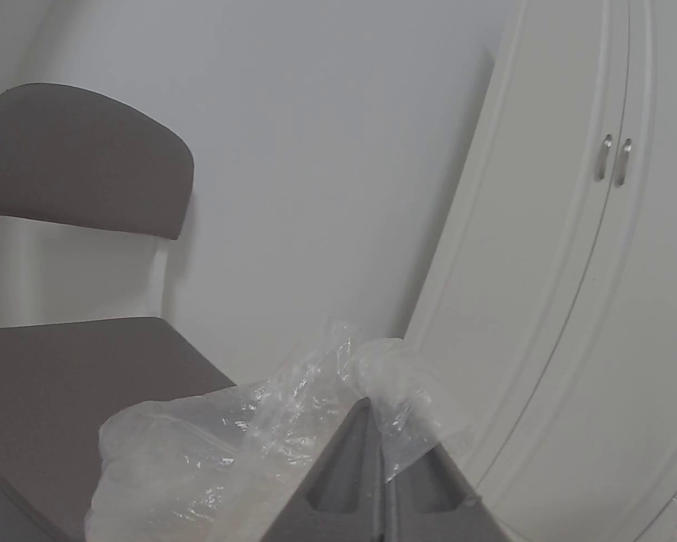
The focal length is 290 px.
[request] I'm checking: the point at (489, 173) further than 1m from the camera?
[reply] No.
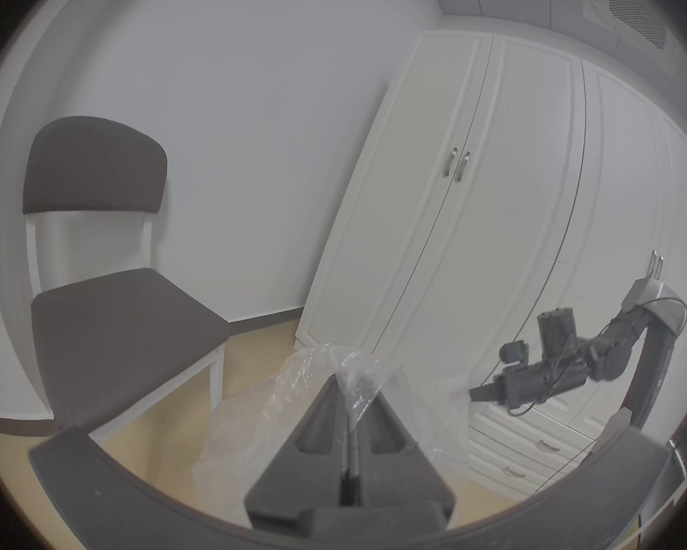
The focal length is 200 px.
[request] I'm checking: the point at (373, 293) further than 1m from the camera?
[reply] No.
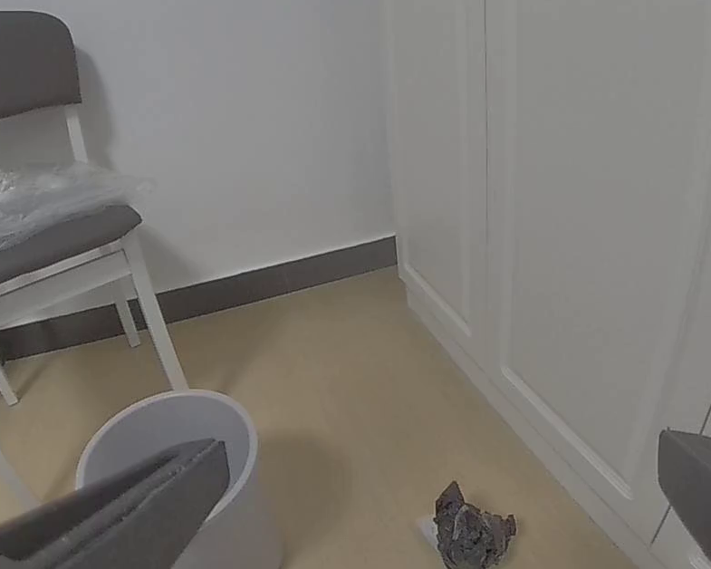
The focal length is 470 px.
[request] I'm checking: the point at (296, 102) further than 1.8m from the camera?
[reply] No.
